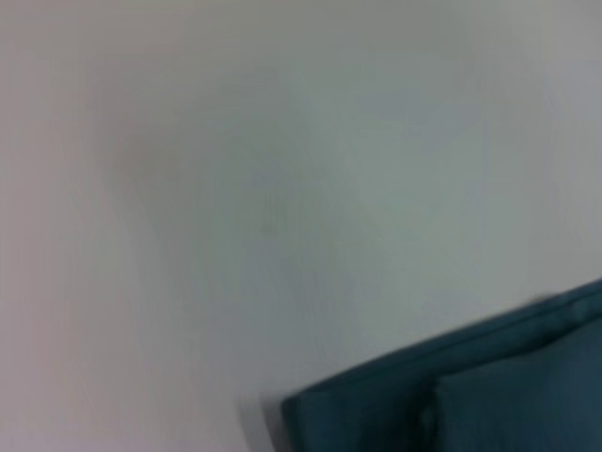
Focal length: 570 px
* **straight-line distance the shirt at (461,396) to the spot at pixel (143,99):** 17 cm
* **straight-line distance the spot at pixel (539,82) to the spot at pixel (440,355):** 27 cm
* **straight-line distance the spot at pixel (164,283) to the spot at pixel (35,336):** 4 cm
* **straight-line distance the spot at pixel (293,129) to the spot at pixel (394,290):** 9 cm
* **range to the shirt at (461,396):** 22 cm
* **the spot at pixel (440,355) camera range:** 24 cm
